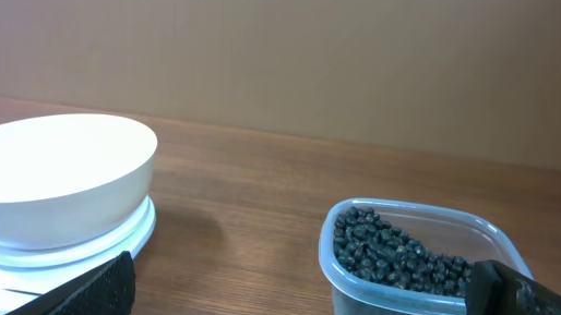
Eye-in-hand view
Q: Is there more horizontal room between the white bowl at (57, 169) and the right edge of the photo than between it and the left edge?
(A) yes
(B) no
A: A
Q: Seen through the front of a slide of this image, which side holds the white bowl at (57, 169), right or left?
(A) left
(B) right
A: A
